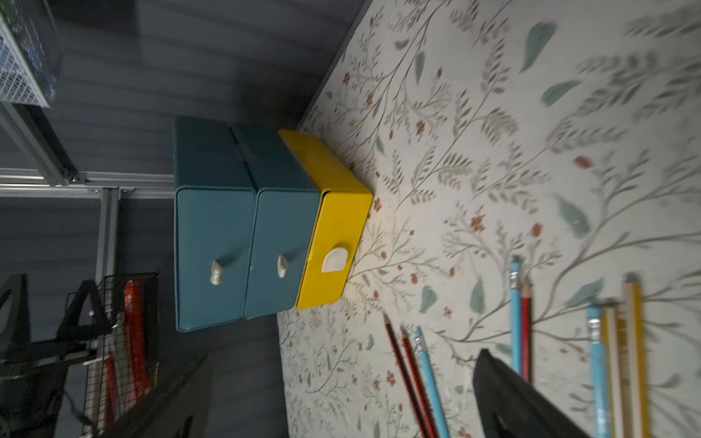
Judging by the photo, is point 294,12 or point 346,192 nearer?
point 346,192

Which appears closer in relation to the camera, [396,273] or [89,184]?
[396,273]

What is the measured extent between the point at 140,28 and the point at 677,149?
56.2 cm

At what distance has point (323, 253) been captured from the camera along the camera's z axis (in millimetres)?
382

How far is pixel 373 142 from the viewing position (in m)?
0.37

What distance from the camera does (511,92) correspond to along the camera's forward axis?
8.63 inches

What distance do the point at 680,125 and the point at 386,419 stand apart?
0.38 meters

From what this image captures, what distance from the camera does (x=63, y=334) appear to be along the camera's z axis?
0.36 meters

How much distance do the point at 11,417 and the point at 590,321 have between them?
57.0 centimetres

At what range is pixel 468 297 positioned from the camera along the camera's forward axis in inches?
10.18

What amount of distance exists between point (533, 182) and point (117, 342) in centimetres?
66.4

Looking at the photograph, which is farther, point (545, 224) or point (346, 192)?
point (346, 192)

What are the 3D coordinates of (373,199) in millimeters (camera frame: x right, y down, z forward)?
(29, -24, 370)

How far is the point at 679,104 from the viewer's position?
147 mm

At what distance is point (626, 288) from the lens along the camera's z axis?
0.551ft

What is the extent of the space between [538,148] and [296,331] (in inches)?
22.49

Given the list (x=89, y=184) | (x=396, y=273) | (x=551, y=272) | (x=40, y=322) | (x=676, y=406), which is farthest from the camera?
(x=89, y=184)

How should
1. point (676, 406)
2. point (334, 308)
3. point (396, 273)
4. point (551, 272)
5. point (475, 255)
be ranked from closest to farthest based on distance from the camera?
point (676, 406), point (551, 272), point (475, 255), point (396, 273), point (334, 308)

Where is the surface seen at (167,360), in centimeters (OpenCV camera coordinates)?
(-42.0, 30.2, 65.5)

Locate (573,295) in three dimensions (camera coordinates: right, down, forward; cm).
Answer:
(14.6, 4.6, 19.1)

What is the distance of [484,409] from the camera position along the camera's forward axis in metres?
0.09

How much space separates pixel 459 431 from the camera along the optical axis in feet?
0.89

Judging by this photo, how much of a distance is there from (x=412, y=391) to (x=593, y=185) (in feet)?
0.84
